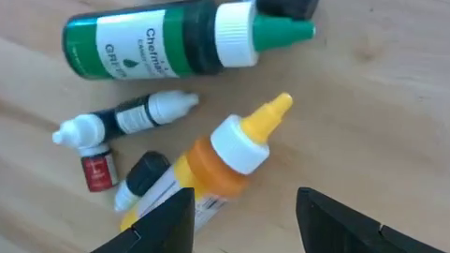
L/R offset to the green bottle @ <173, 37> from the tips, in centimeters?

left 3.2 centimeters

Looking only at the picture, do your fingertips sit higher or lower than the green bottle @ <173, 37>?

lower

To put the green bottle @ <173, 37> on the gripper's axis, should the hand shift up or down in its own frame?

up

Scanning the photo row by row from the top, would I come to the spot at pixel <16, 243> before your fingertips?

no

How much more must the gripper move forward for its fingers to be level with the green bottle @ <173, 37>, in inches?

about 1.7 inches

